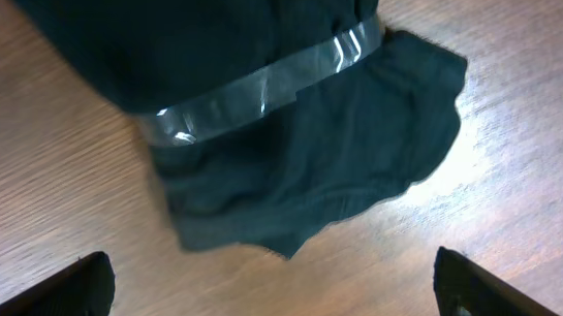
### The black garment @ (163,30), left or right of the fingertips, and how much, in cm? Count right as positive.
-3.4

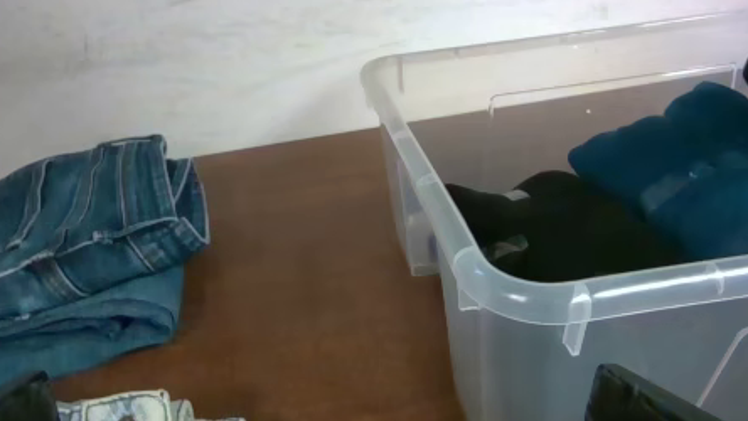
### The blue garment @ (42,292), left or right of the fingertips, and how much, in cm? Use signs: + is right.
-17.8

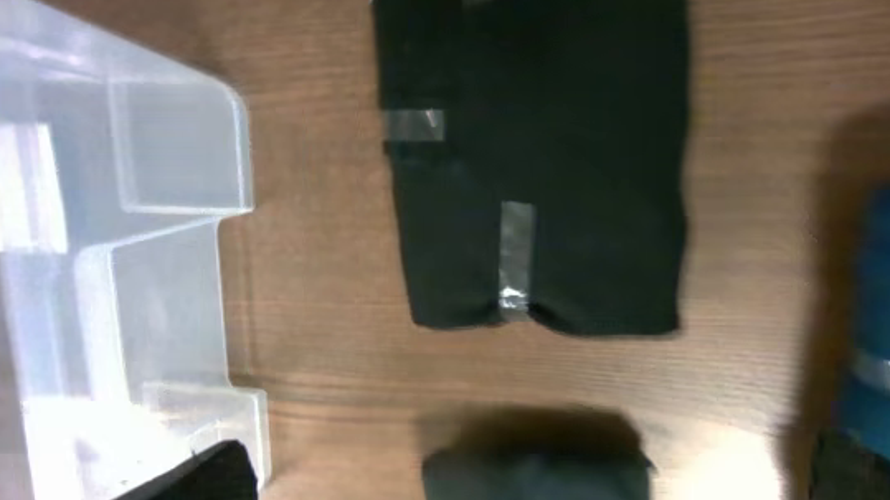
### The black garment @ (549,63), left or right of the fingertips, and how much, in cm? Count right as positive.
+1.5

